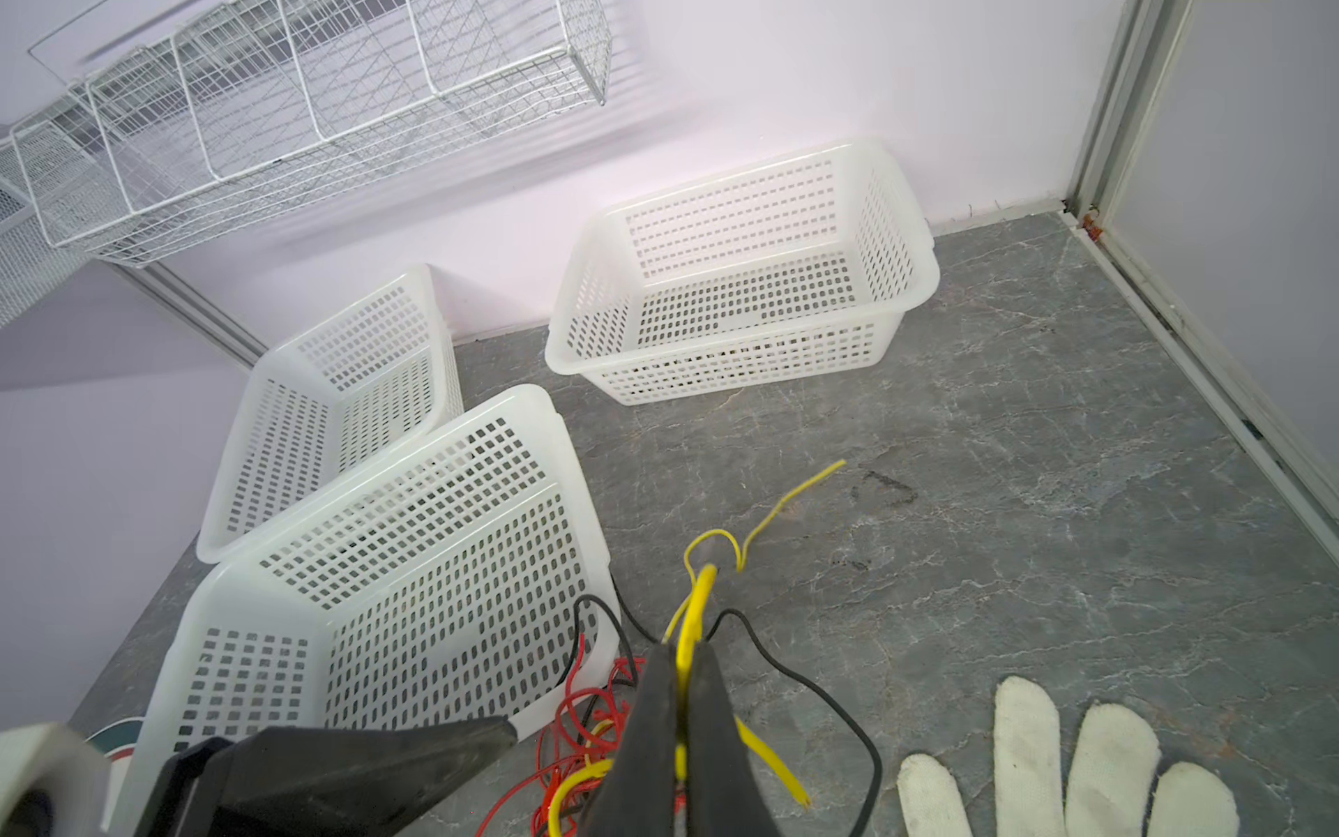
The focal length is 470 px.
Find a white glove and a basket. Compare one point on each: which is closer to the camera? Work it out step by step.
White glove: pixel (1118, 754), depth ≈ 25.4 cm
Basket: pixel (750, 277), depth ≈ 58.4 cm
Comparison: 25.4 < 58.4
Closer to the camera: white glove
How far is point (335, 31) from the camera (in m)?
0.454
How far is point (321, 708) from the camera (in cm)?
41.4
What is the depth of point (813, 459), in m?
0.418
